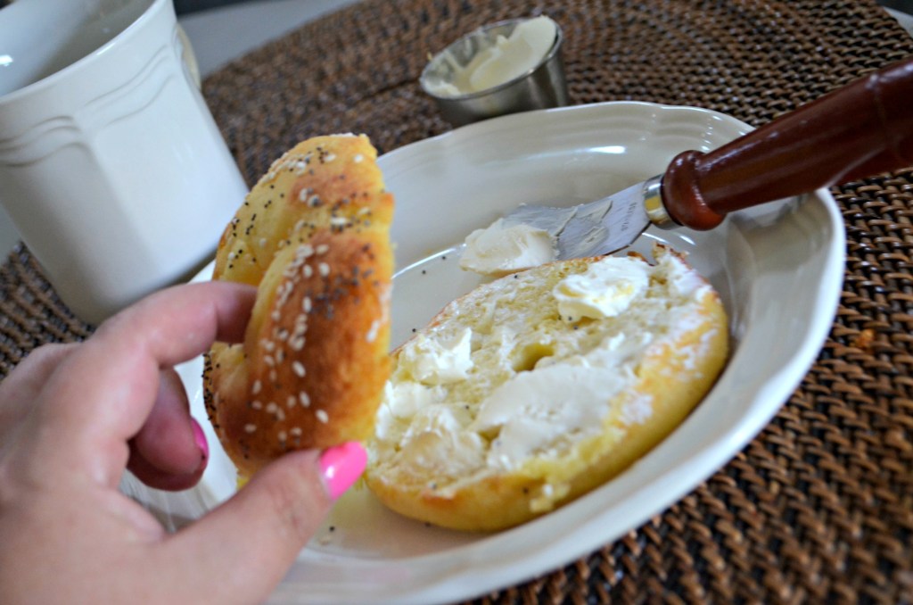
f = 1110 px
Query: how long the small metal bowl at x=499, y=95 is? I need it in centimetres. Digits only.
Result: 5.4
Query: camera to the small metal bowl at x=499, y=95 distance pls
I need it in centimetres. Digits only.
Result: 40.7
Query: what length is the sesame seed bagel at x=543, y=387
I need it in centimetres. Digits only.
Result: 10.4
